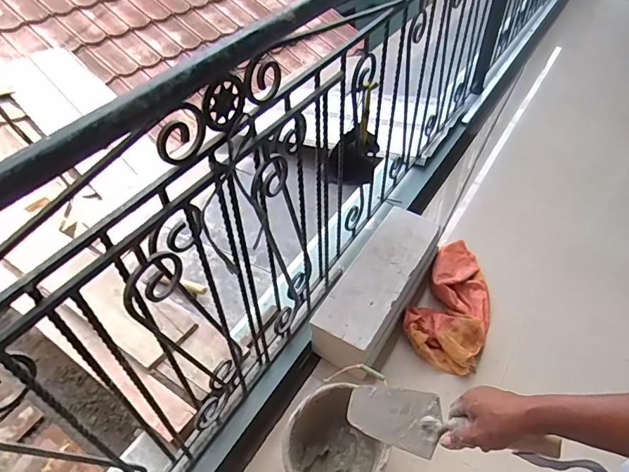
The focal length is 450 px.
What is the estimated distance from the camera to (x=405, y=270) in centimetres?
152.6

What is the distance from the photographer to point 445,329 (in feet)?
4.986

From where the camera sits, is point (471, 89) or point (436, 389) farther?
point (471, 89)

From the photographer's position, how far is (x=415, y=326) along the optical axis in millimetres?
1533

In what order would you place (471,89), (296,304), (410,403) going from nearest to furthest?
(410,403) < (296,304) < (471,89)

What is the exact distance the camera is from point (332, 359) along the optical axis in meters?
1.500

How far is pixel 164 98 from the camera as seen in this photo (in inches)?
25.94

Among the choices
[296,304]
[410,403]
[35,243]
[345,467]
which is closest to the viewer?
[410,403]

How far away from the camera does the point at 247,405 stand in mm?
1377

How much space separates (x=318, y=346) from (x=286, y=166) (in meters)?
0.702

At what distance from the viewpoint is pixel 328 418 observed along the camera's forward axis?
1.293 m

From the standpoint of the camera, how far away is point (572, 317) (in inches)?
67.60

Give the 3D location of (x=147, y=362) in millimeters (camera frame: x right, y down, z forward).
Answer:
(-493, 381, 1441)

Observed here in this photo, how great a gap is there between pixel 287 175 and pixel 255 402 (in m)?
0.717

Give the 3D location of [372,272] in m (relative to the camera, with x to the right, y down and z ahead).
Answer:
(0.200, 0.122, 1.504)

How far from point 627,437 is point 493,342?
133.3cm

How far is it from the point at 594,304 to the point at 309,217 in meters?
1.267

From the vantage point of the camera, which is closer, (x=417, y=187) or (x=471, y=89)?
(x=417, y=187)

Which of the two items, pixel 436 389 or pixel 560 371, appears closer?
pixel 436 389

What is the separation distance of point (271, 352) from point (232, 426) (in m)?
0.244

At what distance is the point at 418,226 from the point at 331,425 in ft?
2.473

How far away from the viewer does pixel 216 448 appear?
1.304 m

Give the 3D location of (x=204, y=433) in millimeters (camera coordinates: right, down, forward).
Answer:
(-294, 538, 1286)
